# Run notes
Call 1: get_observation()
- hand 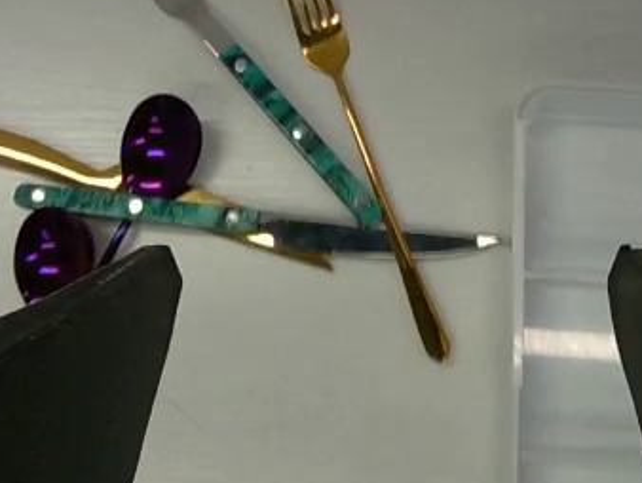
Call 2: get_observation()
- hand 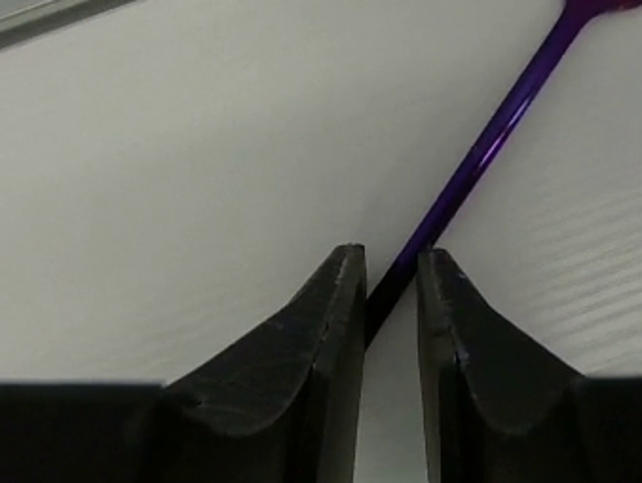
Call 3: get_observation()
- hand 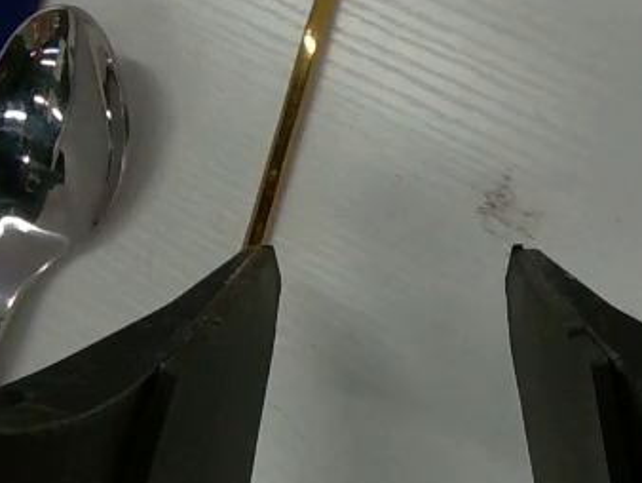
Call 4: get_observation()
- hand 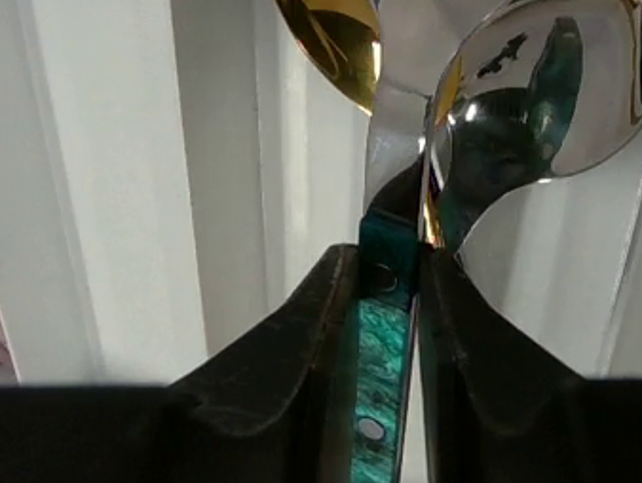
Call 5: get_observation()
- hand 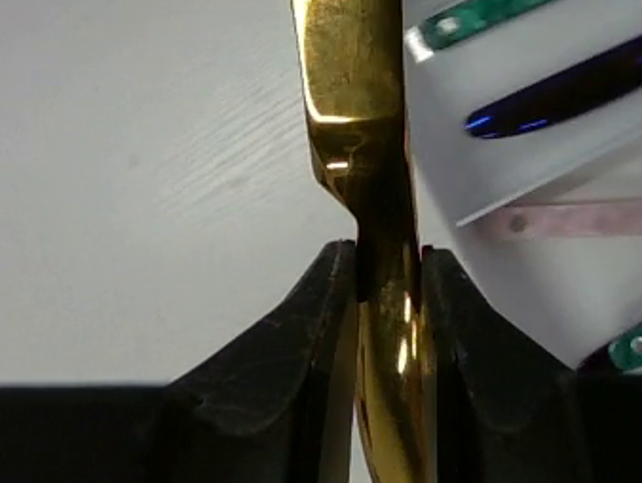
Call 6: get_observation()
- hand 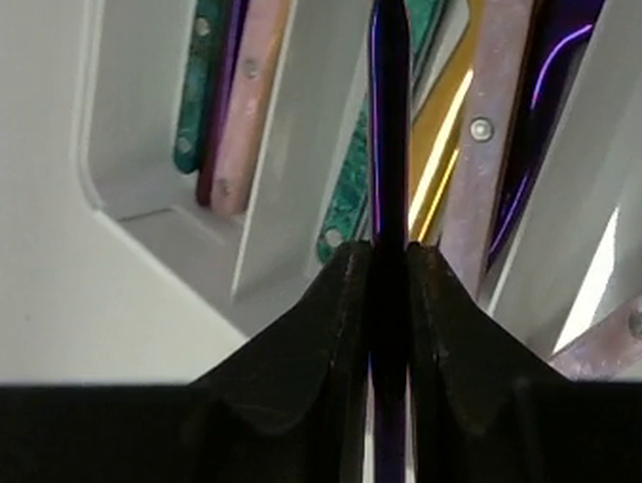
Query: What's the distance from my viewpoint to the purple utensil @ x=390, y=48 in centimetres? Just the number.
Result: 11.5
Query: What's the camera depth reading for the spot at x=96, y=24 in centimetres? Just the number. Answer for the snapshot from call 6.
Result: 24.4
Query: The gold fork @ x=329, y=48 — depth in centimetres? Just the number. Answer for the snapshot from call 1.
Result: 37.5
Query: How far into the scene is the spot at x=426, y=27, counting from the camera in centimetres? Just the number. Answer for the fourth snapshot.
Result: 12.5
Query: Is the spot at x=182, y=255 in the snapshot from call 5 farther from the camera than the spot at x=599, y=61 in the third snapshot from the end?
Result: Yes.
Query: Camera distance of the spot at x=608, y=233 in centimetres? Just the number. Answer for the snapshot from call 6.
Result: 17.7
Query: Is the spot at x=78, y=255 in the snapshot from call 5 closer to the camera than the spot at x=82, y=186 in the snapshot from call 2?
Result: No.
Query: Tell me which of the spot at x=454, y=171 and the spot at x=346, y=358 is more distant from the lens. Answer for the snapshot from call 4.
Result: spot at x=454, y=171
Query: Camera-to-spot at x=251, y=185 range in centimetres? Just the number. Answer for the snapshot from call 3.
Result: 18.9
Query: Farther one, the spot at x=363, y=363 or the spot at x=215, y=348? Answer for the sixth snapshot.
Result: spot at x=215, y=348
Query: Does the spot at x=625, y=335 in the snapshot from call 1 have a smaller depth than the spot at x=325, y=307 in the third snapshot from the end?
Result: No.
